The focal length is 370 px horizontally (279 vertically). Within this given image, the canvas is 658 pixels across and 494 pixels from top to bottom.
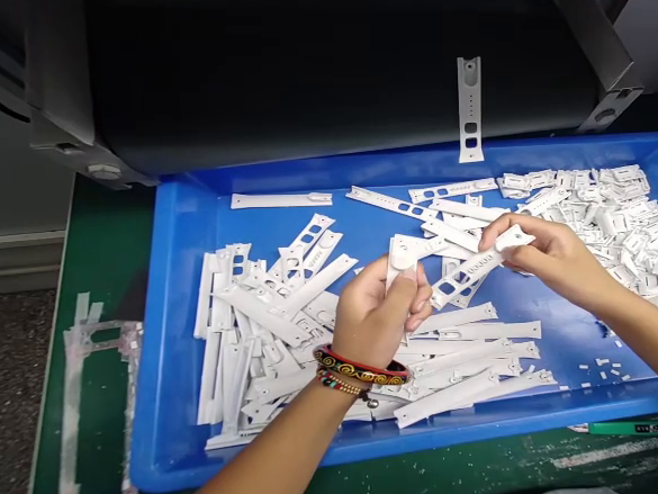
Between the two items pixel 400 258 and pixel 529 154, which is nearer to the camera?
pixel 400 258

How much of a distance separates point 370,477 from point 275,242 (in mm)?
322

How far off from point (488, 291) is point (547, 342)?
10.2cm

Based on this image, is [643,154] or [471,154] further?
[643,154]

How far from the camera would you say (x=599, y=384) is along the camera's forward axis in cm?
30.7

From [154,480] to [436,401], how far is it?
8.39 inches

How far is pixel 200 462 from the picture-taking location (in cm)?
33.6

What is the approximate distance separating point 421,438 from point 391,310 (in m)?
0.15

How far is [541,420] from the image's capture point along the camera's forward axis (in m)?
0.25

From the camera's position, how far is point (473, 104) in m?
0.31

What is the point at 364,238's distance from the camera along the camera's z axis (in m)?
0.42

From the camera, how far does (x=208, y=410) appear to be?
14.38 inches

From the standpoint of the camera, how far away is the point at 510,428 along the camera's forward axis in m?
0.25

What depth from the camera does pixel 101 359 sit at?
1.458ft

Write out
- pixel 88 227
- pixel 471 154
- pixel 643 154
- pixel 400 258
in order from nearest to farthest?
pixel 400 258
pixel 471 154
pixel 643 154
pixel 88 227

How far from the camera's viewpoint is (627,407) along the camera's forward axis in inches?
9.47

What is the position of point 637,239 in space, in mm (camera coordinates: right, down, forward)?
(342, -15, 337)

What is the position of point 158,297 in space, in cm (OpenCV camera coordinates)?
(-13.6, 5.8, 36.9)

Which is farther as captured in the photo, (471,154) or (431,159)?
(431,159)

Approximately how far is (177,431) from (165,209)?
0.26m

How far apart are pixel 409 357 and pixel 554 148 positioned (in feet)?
1.28

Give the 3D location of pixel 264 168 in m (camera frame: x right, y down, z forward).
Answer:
(-0.069, -0.122, 0.486)

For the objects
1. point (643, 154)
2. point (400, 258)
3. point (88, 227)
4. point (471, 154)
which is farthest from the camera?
point (88, 227)
